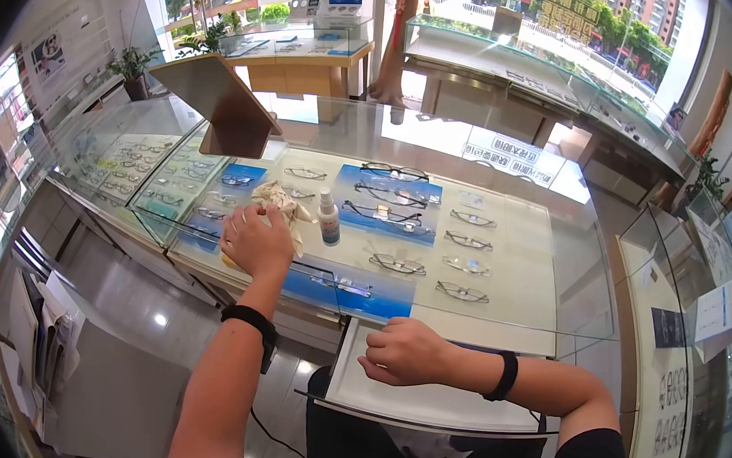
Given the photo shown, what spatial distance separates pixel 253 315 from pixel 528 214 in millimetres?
814

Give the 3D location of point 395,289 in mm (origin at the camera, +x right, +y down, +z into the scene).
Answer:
(65, 134, 600)

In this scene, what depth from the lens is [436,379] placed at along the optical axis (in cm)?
31.0

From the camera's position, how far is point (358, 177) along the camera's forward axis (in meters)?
0.792

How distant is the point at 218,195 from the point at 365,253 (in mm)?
495

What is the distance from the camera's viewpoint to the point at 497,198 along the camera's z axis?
814mm

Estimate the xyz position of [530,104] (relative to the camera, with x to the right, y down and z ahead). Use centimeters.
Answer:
(118.3, -91.4, 158.5)

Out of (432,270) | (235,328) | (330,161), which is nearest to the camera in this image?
(235,328)

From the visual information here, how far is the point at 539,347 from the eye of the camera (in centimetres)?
53.9

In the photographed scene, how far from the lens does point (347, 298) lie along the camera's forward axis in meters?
0.594

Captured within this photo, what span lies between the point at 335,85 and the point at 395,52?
0.534 metres

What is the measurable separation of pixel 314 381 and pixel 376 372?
444 mm

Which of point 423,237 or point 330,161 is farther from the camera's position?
point 330,161

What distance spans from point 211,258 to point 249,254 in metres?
0.381

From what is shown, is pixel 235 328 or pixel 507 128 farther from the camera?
pixel 507 128

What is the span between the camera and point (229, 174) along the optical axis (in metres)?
0.824

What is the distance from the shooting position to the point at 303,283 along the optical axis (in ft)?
2.006

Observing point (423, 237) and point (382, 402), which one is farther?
point (423, 237)

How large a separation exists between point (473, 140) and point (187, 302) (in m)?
2.923

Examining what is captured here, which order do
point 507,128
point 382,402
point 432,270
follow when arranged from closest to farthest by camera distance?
1. point 382,402
2. point 432,270
3. point 507,128

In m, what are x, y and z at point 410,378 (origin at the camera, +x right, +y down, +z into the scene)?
(0.055, 0.191, 0.312)

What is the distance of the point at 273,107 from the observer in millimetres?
3163

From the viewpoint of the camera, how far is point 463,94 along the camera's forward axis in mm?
1812
